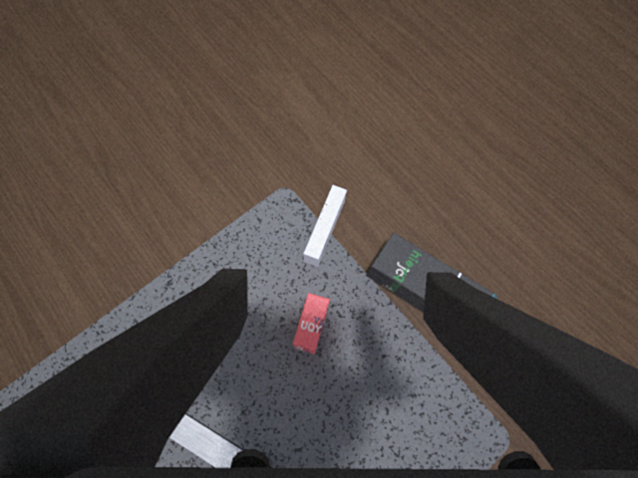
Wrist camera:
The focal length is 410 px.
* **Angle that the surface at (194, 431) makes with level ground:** 0°
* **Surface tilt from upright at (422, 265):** 90°
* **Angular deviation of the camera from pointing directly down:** 19°
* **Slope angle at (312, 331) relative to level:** 0°
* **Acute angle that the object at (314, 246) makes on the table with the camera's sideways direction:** 69°
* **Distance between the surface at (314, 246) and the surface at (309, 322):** 7 centimeters
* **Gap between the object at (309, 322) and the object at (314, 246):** 3 centimeters
